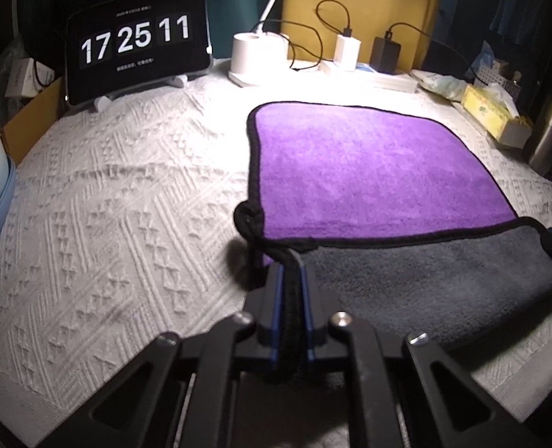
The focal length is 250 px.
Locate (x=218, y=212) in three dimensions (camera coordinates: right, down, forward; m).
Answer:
(-0.041, -0.008, 0.172)

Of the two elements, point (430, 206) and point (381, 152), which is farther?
point (381, 152)

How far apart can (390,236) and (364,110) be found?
20.4cm

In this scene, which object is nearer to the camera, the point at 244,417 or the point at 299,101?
the point at 244,417

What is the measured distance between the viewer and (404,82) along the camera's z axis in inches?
14.18

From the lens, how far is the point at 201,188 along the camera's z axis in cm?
18.4

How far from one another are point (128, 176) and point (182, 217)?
7.7cm

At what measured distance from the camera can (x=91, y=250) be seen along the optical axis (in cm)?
14.2

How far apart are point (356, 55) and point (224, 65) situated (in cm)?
23.1

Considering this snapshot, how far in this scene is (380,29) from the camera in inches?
12.50

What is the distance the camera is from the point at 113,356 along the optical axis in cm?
10.3

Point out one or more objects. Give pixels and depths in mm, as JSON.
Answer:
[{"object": "plush towel", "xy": [372, 176], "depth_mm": 201}, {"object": "clock screen", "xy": [137, 42], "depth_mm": 256}]

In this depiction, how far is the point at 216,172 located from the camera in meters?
0.196

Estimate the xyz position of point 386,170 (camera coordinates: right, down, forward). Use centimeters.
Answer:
(10.2, -4.9, 20.8)

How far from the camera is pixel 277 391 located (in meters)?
0.100

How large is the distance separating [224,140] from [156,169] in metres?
0.071

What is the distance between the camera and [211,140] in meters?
0.223

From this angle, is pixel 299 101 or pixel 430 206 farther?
pixel 299 101
